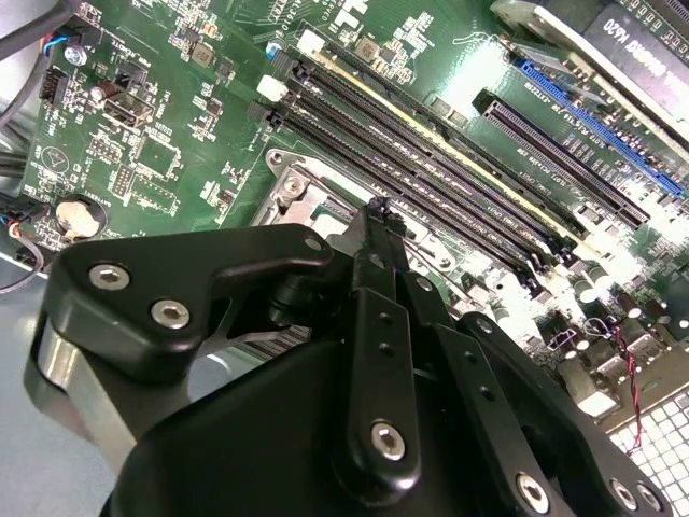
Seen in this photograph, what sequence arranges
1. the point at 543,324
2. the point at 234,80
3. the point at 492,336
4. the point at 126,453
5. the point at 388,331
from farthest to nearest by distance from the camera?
the point at 543,324
the point at 234,80
the point at 492,336
the point at 388,331
the point at 126,453

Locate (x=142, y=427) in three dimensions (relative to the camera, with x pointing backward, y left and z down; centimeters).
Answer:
(-6.3, 3.0, 2.6)

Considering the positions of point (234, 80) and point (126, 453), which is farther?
point (234, 80)

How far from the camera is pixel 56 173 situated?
0.197 m

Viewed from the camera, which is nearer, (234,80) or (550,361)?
(234,80)

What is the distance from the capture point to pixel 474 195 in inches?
7.40

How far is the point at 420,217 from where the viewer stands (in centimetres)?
19.5

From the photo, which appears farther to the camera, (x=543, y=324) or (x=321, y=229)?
(x=543, y=324)

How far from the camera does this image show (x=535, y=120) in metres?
0.171

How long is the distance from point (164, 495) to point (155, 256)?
0.045 meters

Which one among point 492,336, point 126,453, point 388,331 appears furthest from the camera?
point 492,336

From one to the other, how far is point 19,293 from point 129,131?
0.099 meters

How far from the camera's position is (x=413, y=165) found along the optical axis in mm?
180

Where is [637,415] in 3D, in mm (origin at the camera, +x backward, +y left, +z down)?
(-195, -137, 74)

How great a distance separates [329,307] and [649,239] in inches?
6.70

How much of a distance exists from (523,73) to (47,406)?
6.99 inches

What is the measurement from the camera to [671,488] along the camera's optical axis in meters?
0.183

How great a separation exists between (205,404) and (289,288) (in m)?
0.044

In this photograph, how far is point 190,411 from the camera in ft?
0.206

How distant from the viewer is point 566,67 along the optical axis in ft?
0.336

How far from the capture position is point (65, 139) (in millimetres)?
187

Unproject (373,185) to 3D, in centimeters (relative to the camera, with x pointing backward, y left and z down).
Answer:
(-18.8, -1.3, -3.1)

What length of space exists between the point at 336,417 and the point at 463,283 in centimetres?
15.8
